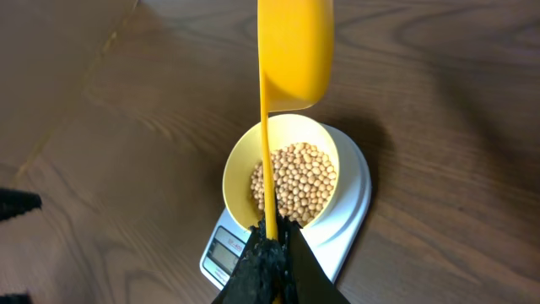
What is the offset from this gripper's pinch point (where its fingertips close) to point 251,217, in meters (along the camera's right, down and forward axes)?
(-0.015, 0.030, 0.173)

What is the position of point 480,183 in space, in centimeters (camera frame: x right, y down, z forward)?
(19.0, 3.0, 24.2)

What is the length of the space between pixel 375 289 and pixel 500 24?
0.302 m

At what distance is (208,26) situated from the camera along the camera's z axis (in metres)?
0.572

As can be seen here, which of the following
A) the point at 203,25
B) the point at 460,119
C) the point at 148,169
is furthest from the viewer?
the point at 203,25

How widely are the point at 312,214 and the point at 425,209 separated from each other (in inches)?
4.16

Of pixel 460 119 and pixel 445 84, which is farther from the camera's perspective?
pixel 445 84

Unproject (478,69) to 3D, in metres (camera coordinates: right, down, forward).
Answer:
(0.218, -0.083, 0.280)

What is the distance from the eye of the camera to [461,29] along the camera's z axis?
12.05 inches

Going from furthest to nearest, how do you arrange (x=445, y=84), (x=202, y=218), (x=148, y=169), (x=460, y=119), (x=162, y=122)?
(x=162, y=122)
(x=148, y=169)
(x=202, y=218)
(x=445, y=84)
(x=460, y=119)

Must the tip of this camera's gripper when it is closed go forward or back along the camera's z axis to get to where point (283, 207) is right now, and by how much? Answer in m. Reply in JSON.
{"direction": "forward", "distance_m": 0.174}

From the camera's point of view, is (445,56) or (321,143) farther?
(445,56)

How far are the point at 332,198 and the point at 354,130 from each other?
127 mm

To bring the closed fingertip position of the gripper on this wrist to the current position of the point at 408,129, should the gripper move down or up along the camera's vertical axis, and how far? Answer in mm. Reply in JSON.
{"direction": "up", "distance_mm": 57}

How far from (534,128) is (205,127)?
39.9cm

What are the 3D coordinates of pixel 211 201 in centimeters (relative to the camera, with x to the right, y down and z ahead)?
(-7.9, 7.1, 38.5)

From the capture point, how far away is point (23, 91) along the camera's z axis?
70.2 centimetres

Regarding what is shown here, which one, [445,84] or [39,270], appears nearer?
[445,84]

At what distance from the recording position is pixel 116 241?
44.8cm

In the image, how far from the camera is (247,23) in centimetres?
51.1

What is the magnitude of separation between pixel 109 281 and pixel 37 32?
0.662 metres

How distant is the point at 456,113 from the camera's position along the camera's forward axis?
0.898 feet

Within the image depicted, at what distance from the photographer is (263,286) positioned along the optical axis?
2.43 inches

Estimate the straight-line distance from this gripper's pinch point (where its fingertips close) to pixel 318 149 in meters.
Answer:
0.198

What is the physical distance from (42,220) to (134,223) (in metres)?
0.310

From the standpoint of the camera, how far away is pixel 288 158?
11.38 inches

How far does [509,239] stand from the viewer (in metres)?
0.219
